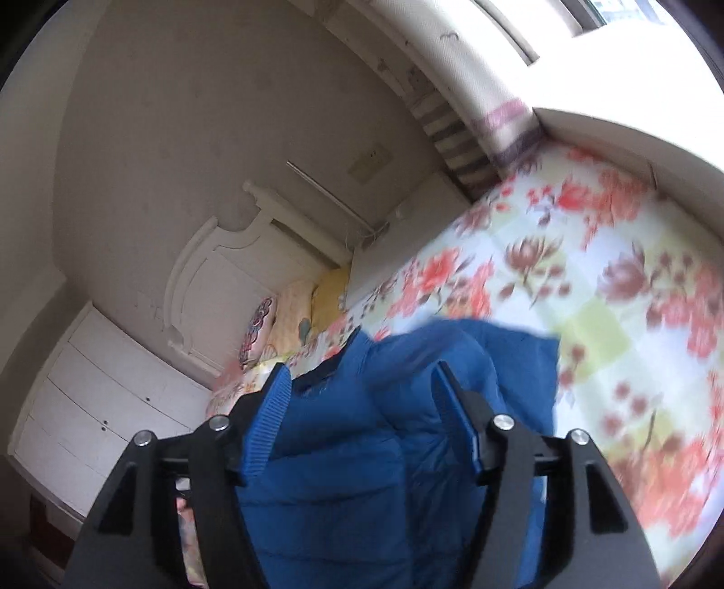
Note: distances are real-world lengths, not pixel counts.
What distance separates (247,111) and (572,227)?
1125mm

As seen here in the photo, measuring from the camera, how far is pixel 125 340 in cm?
173.3

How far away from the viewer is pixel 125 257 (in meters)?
1.289

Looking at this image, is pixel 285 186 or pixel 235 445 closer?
pixel 235 445

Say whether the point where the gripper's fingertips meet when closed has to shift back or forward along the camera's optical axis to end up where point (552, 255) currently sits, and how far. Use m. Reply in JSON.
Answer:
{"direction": "forward", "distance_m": 0.100}

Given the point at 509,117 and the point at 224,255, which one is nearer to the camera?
the point at 509,117

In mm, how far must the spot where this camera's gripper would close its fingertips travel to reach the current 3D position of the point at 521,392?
117

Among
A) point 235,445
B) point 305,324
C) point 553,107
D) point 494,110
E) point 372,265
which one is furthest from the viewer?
point 305,324

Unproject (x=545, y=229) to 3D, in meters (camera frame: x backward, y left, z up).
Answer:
(-0.252, -0.198, 0.075)

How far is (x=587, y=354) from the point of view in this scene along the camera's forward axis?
0.513 feet

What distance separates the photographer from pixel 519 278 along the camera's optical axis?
24.9cm

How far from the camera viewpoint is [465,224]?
379 millimetres

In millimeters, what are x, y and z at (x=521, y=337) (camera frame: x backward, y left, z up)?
(-197, -126, -31)

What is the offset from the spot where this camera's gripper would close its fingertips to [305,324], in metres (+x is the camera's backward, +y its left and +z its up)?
(-0.991, 0.236, -0.070)

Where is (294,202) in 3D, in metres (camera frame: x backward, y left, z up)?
(-1.102, 0.288, 0.402)

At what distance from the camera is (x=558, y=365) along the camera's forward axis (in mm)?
169

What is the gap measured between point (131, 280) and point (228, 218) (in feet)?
3.320

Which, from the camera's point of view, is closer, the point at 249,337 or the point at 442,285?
the point at 442,285

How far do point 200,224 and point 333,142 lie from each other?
755 millimetres

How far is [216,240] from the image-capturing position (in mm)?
1200

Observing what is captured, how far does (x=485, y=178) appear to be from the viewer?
67.9 cm

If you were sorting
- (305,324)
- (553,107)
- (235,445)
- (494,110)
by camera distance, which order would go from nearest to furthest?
(235,445) → (553,107) → (494,110) → (305,324)

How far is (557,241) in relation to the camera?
231 millimetres

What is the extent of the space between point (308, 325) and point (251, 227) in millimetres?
512

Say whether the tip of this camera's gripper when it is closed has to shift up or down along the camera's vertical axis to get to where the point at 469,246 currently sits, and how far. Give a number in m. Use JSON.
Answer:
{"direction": "up", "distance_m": 0.105}

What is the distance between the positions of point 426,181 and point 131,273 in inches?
72.22

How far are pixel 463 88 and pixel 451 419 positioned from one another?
37.9cm
